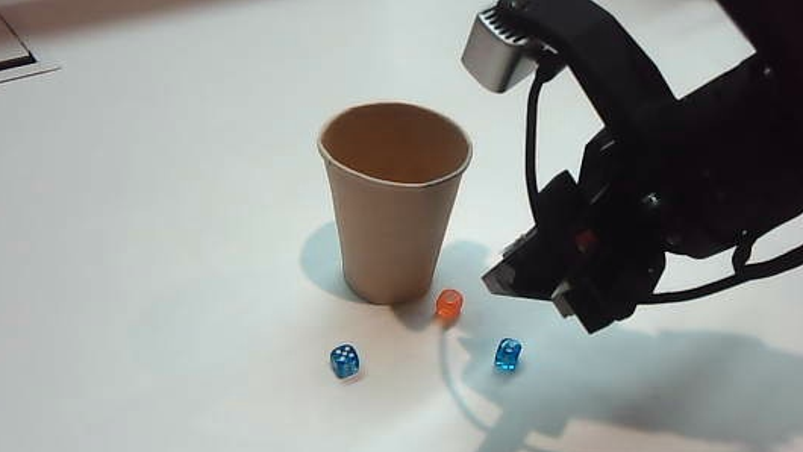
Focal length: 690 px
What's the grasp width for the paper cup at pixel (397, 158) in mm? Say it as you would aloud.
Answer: sixty-three millimetres
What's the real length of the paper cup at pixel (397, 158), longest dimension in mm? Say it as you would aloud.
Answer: one hundred six millimetres
